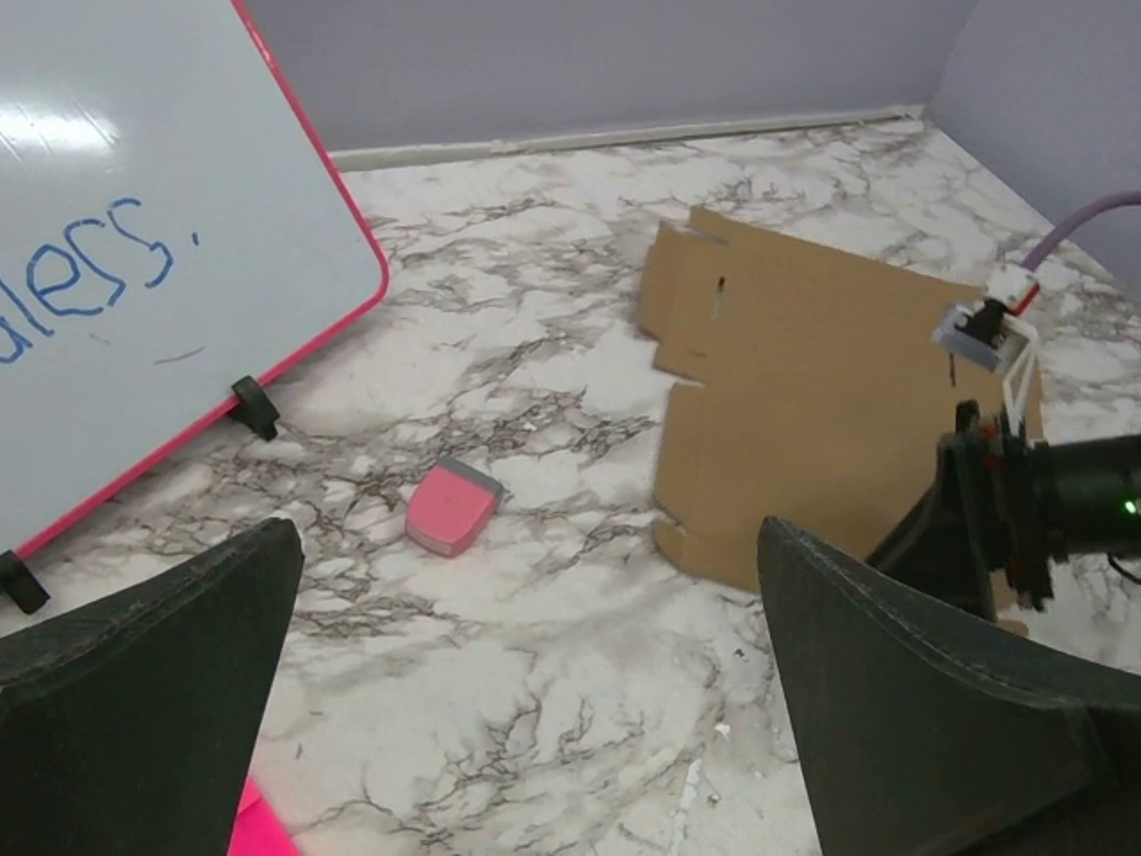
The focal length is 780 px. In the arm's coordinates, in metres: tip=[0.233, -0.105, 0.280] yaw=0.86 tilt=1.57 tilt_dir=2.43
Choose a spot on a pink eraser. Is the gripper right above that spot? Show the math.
Pink eraser: at (453, 500)
Spot straight below the gripper: (454, 854)
Error right in the image ≈ -0.016 m
Error up in the image ≈ 0.179 m
Image right, in the arm's axes = (cos(yaw), sin(yaw)) = (cos(0.86), sin(0.86)) = (0.652, 0.758)
Image up, in the arm's axes = (-sin(yaw), cos(yaw)) = (-0.758, 0.652)
Move = error right * image right + error up * image up = -0.016 * (0.652, 0.758) + 0.179 * (-0.758, 0.652) = (-0.146, 0.105) m
Goal = tip + move = (0.233, -0.105) + (-0.146, 0.105) = (0.087, 0.000) m
Length of the move = sqrt((-0.146)^2 + 0.105^2) = 0.180 m
Lined up (within 0.02 m)? 0.180 >= 0.02, so no
